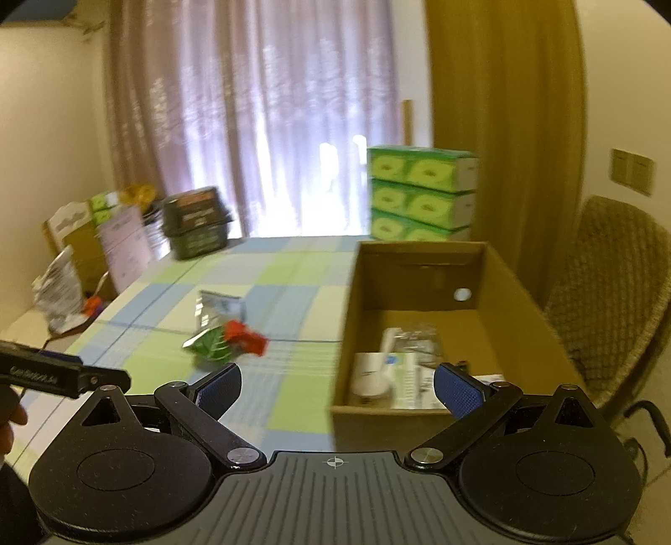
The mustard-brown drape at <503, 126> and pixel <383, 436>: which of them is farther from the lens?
the mustard-brown drape at <503, 126>

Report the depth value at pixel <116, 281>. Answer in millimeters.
about 1184 mm

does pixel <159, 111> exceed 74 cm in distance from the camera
yes

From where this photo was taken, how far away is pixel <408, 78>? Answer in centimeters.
about 117.9 cm

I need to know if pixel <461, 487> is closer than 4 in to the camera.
yes

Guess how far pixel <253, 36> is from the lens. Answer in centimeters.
about 122.9 cm

